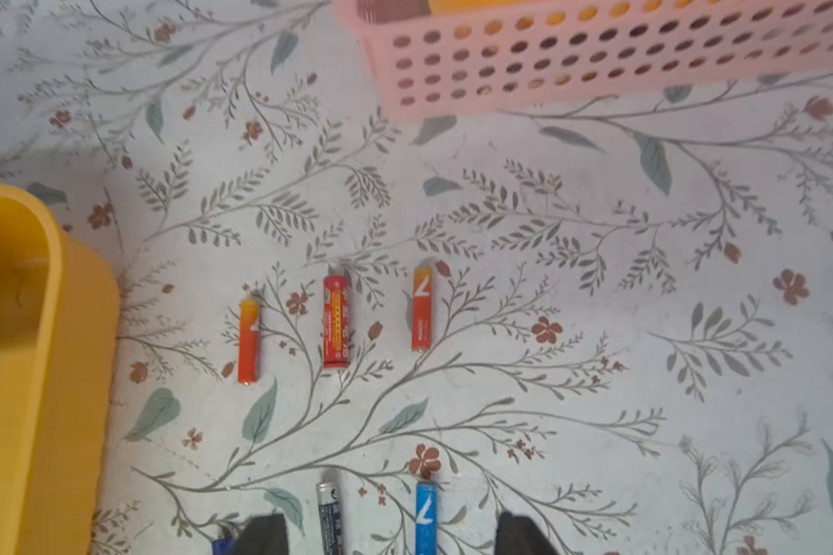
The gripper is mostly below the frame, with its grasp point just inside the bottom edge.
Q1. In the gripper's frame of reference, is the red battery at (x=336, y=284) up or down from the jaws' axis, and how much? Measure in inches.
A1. 1.2 in down

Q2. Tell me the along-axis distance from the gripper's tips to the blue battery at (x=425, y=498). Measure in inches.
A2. 3.9 in

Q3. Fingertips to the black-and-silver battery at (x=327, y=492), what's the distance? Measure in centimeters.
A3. 15.1 cm

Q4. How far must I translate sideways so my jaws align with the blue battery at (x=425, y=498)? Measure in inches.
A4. 0.6 in to the right

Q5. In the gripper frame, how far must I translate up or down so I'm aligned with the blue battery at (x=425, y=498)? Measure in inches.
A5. 4.2 in down

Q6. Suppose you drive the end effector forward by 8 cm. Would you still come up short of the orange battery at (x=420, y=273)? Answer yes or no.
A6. Yes

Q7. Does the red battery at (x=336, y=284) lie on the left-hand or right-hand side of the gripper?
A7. Left

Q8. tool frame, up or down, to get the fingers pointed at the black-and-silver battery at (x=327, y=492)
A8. Down

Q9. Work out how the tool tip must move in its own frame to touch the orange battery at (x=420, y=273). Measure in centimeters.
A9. 1.5 cm to the right; 2.7 cm down; 17.3 cm forward

